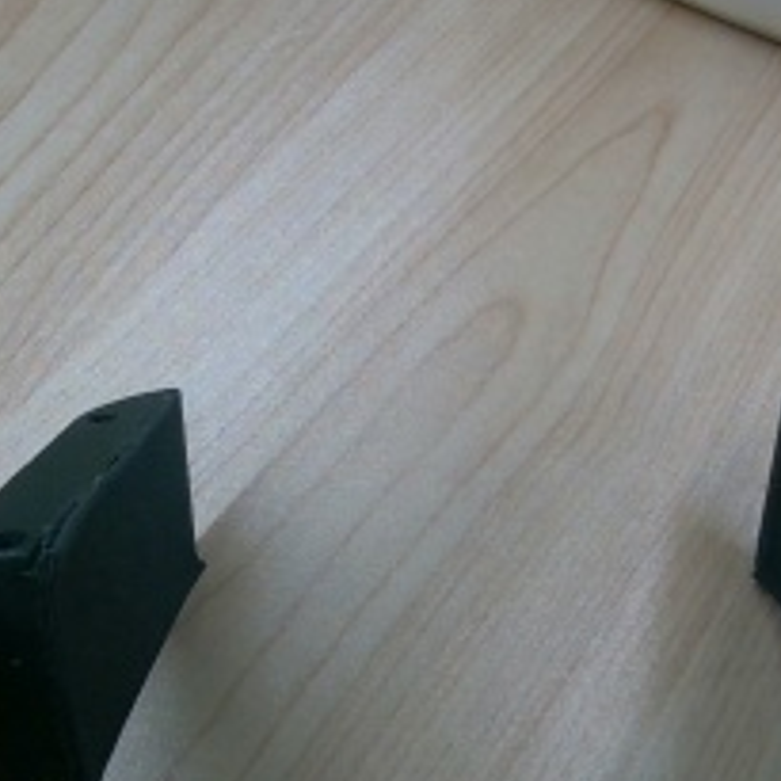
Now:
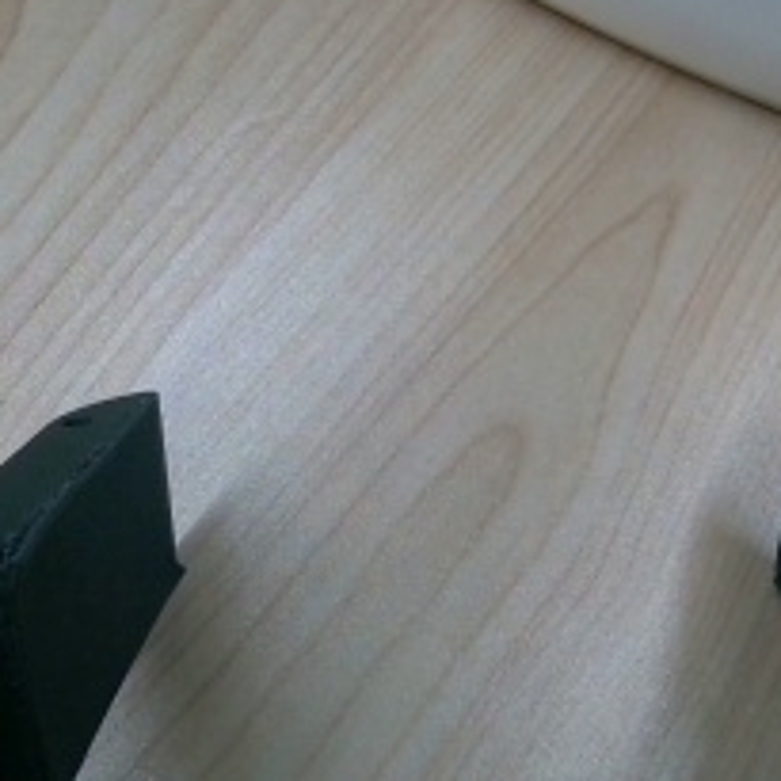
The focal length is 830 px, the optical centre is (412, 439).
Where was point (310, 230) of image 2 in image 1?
[334, 132]
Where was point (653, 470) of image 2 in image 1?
[641, 341]
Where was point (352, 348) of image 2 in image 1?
[370, 233]
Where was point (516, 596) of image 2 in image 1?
[512, 443]
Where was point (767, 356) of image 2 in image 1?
[750, 248]
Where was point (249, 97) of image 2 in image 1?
[281, 17]
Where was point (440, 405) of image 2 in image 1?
[448, 282]
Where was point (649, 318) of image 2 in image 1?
[643, 213]
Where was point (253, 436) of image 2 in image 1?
[278, 304]
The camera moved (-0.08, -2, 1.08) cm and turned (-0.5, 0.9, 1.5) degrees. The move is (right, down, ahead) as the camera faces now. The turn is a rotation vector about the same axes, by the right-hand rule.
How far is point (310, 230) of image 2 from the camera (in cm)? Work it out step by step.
Match in image 1: (334, 132)
Lens distortion: small
With the camera's turn undone = (334, 132) rotated by (0.5, -0.9, -1.5) degrees = (312, 126)
Shift in y = 126 - 230 = -104 px
Pixels from centre = 126 - 439 = -313 px
Depth = (focal length * move down - pixels from centre * move ahead) / shift = (830 * (-2) - (-313) * 1.08) / (-104) = (-1660 - (-338.04)) / (-104) = -1321.96 / (-104) = 12.7 cm
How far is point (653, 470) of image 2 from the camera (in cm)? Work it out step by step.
Match in image 1: (641, 341)
Lens distortion: small
With the camera's turn undone = (641, 341) rotated by (0.5, -0.9, -1.5) degrees = (625, 328)
Shift in y = 328 - 470 = -142 px
Pixels from centre = 328 - 439 = -111 px
Depth = (focal length * move down - pixels from centre * move ahead) / shift = (830 * (-2) - (-111) * 1.08) / (-142) = (-1660 - (-119.88)) / (-142) = -1540.12 / (-142) = 10.8 cm
